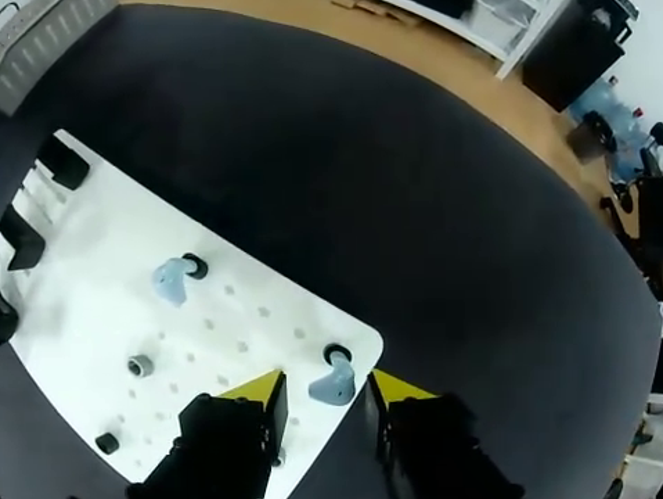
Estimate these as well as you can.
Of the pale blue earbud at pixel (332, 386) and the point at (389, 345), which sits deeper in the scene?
The point at (389, 345)
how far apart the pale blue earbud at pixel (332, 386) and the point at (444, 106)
200 mm
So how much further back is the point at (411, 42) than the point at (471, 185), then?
1098 mm
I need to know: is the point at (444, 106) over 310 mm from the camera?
No
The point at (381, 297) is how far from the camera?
149 mm
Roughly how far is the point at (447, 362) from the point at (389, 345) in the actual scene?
36 mm
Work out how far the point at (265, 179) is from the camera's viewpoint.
160 mm
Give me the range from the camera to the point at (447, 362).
144 mm
